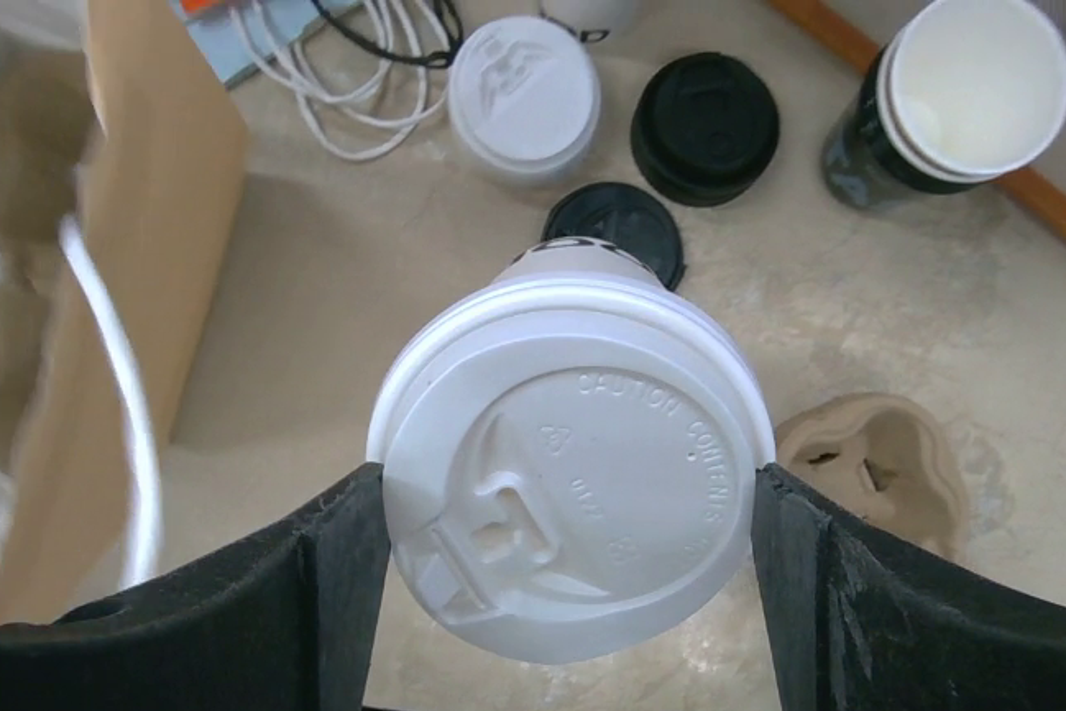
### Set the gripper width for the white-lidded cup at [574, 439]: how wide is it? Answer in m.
0.084 m

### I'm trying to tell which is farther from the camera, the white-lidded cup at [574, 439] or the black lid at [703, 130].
the black lid

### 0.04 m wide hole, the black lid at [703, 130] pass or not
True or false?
false

